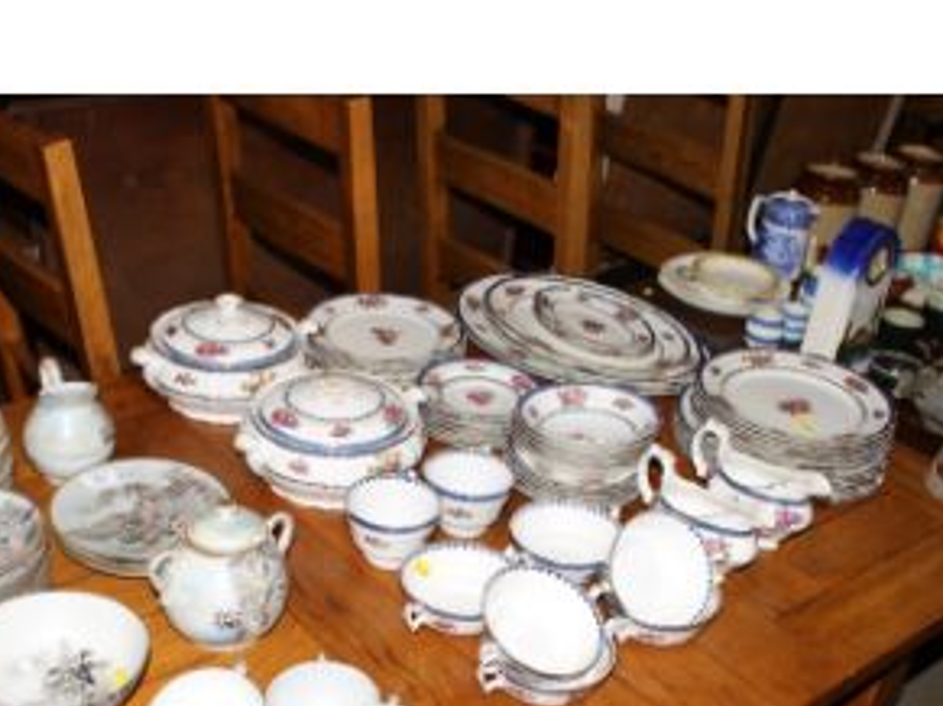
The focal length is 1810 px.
straight-line distance the spot at (763, 688) to the tureen lid @ (225, 335):
0.85 m
the white bowl @ (53, 655) depth value:
1.98 m
the tureen lid @ (225, 335) depth from viewpoint:
2.39 m
the dinner plate @ (131, 510) camera depth:
2.21 m
the spot at (79, 435) camera range:
2.26 m
